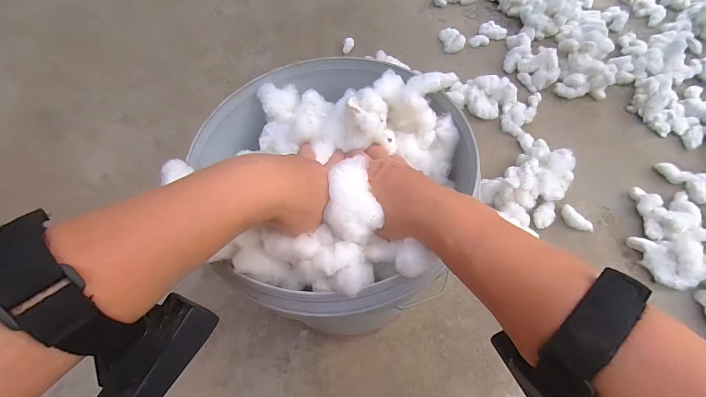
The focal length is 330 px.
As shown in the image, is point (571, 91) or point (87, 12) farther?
point (87, 12)

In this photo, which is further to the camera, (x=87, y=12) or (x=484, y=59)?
(x=87, y=12)

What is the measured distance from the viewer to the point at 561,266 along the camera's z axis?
0.185 metres

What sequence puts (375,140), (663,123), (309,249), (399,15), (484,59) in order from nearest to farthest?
(309,249) < (375,140) < (663,123) < (484,59) < (399,15)

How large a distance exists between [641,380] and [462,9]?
1314mm

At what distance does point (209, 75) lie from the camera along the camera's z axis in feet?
3.332

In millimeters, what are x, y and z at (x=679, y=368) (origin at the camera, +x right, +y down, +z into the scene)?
(138, 72, 140)

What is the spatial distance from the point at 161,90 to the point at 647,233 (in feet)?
4.215

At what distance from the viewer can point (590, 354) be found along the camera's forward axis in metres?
0.155

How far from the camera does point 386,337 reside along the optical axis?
23.22 inches

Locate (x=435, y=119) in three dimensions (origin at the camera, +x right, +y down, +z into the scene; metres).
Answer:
(0.093, -0.090, 0.372)

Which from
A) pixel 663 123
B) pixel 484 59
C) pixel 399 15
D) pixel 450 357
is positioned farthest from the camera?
pixel 399 15

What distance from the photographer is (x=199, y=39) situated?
1.155 meters

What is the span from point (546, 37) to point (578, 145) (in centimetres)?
45.8

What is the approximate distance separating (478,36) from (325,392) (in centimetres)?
105.8

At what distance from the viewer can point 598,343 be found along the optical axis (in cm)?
15.4

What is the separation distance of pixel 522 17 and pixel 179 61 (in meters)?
1.116

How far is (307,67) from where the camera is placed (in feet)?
1.403

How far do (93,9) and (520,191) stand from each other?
5.709 ft

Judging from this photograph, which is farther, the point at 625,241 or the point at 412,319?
the point at 625,241

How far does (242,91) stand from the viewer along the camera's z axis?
0.400 metres

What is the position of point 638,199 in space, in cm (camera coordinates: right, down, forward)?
(61.4, 0.3, 70.8)

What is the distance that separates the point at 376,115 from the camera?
1.125ft
